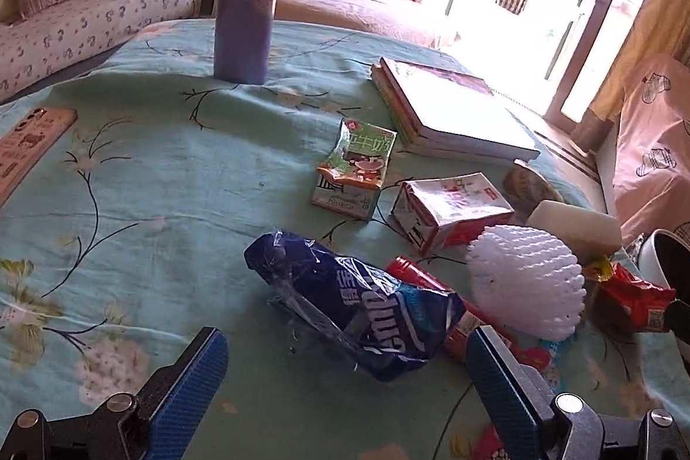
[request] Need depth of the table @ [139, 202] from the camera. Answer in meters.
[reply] 0.227 meters
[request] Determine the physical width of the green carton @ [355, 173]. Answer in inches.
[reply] 1.7 inches
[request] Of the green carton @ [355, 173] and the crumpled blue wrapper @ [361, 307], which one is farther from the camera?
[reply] the green carton
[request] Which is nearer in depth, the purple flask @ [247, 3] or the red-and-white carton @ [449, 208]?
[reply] the red-and-white carton
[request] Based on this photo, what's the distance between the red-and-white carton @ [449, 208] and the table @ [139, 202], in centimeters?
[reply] 22.0 centimeters
